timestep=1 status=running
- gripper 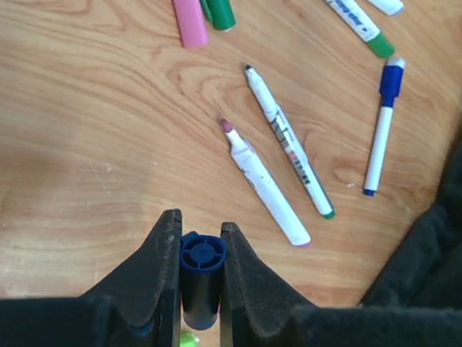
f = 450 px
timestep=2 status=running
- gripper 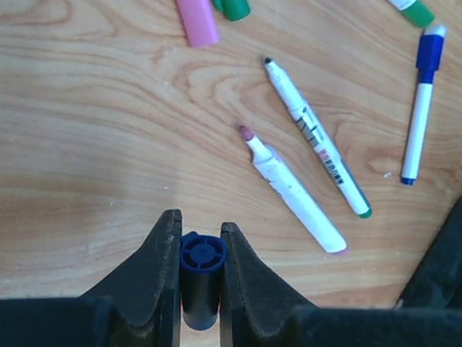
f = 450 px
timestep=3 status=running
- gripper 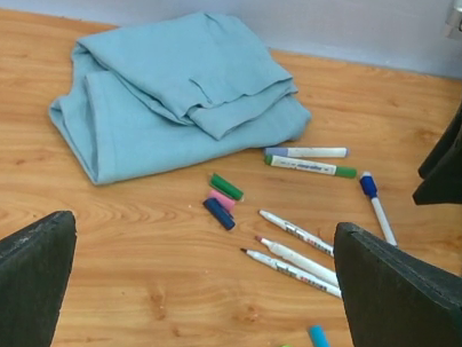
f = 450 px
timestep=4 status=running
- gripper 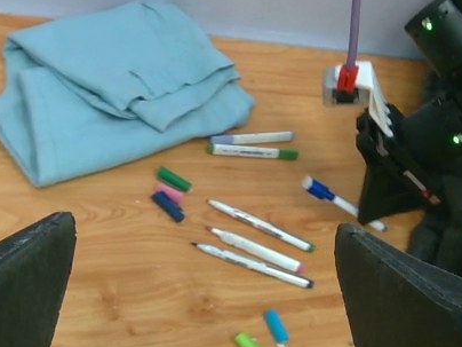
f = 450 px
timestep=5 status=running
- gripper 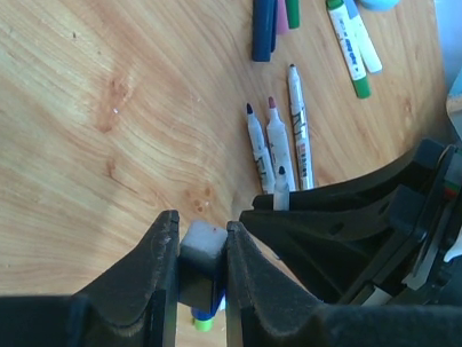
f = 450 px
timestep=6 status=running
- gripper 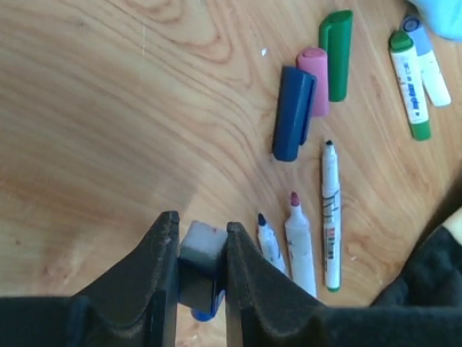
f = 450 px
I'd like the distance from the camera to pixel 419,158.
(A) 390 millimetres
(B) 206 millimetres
A
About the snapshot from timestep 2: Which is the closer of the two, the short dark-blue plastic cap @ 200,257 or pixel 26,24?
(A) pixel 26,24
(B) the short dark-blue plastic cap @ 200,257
B
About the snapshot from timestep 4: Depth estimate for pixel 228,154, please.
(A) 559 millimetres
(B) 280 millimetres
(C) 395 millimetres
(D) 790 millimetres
A
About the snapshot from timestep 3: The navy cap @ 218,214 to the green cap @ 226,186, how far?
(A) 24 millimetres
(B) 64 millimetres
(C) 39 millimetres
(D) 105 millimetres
C
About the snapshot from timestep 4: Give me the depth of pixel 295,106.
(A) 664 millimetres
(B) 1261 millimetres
A
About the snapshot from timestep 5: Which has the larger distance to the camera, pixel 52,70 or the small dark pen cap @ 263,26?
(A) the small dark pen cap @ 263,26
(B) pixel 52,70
A
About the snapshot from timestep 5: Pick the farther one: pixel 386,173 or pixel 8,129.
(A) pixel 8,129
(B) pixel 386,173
B
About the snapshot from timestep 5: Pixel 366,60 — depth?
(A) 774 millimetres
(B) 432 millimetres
B
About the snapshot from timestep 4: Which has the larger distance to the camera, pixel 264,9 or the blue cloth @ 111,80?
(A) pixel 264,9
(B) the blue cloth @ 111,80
A
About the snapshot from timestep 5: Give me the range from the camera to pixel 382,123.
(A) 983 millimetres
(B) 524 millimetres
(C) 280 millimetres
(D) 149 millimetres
B
